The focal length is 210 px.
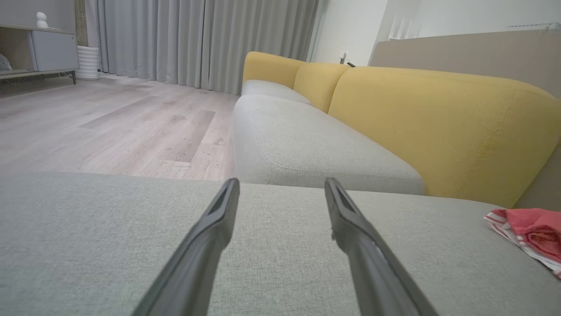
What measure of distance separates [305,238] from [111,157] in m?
1.16

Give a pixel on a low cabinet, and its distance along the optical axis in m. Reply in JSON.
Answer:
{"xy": [48, 51], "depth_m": 1.702}

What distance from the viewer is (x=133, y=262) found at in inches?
7.14

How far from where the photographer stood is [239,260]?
0.20 metres

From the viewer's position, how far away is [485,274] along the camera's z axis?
0.796 feet

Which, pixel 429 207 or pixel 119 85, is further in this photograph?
pixel 119 85

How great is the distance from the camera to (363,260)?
67mm

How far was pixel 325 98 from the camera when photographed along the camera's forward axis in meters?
1.66

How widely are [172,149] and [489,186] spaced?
4.630 feet

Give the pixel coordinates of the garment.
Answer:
(530, 230)

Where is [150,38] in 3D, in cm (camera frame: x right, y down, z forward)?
(-181.5, -180.6, 292.8)

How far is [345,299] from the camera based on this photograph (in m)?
0.19

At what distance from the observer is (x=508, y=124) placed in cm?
54.6

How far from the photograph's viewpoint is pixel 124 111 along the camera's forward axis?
1.67 meters

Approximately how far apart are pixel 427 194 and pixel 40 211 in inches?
35.81

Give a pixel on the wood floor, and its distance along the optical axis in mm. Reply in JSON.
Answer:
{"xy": [109, 127], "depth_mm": 1336}

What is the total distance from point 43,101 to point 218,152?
1.45 meters

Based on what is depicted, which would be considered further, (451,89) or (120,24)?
(120,24)

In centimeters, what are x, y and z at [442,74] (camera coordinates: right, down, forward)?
(62.3, -35.6, 79.6)

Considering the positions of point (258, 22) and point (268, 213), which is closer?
point (268, 213)
